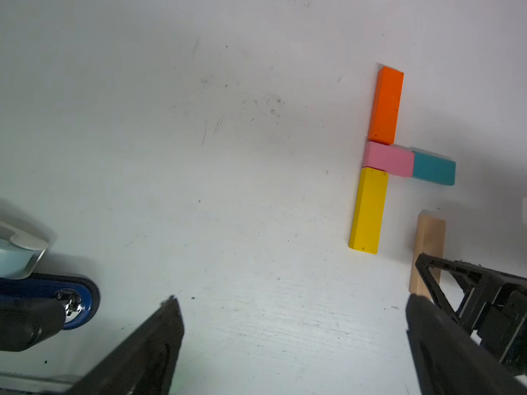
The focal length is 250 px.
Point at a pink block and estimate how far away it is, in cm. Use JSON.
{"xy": [389, 158], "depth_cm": 29.7}
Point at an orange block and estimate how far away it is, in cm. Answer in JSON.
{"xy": [389, 88], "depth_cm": 30.8}
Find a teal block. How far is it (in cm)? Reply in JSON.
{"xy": [433, 169], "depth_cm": 30.7}
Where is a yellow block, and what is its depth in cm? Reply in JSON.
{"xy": [374, 178], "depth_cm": 29.0}
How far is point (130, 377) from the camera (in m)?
0.07
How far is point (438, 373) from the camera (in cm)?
7.9
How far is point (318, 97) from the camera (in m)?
0.30
